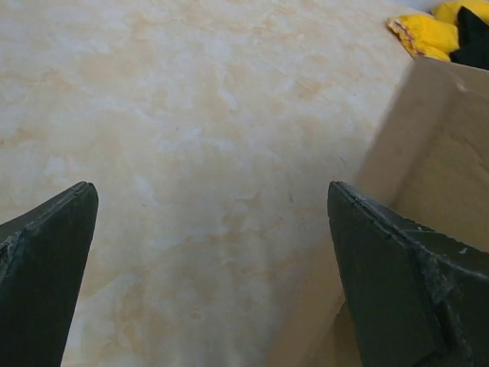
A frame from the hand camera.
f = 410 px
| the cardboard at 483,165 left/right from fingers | Right 9.9 centimeters. |
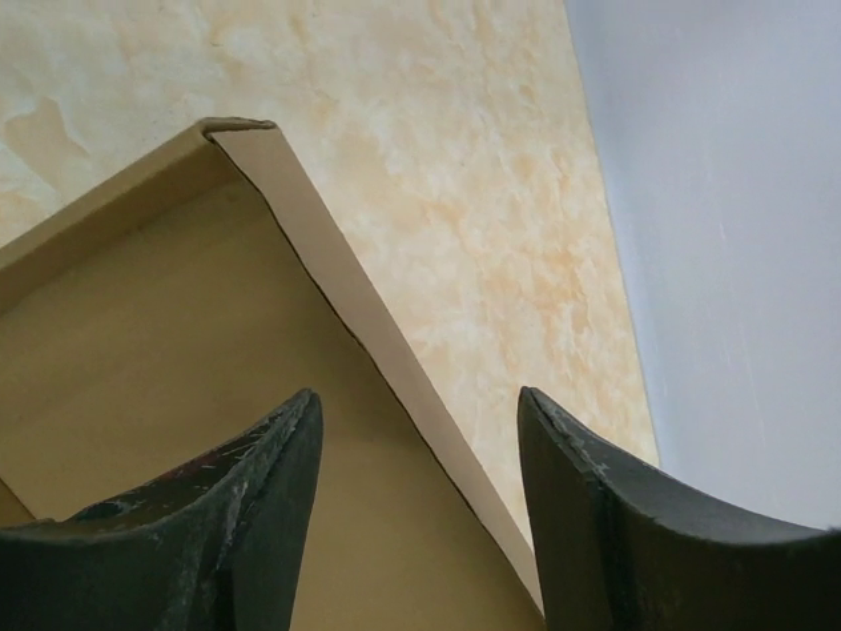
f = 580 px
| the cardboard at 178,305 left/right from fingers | Left 8.9 centimeters. |
